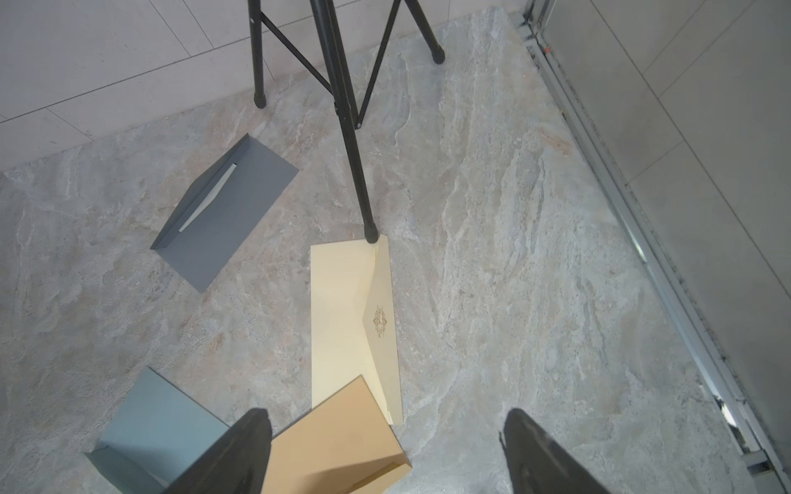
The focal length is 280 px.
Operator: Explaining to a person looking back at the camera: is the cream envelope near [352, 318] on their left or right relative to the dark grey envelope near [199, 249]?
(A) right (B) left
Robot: B
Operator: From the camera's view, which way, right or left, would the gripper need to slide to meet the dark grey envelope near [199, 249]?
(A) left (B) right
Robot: A
